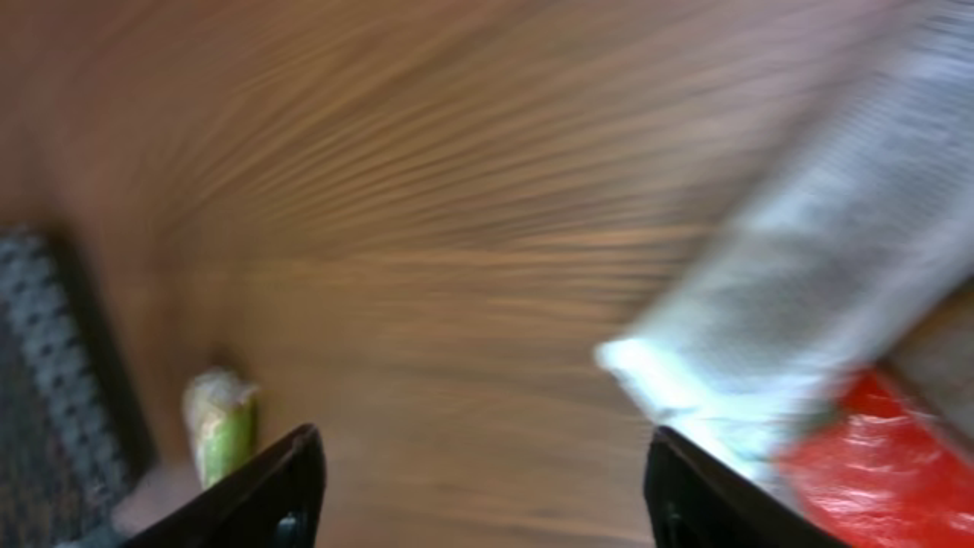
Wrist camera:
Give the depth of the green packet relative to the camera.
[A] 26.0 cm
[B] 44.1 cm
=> B
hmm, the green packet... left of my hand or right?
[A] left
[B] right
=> A
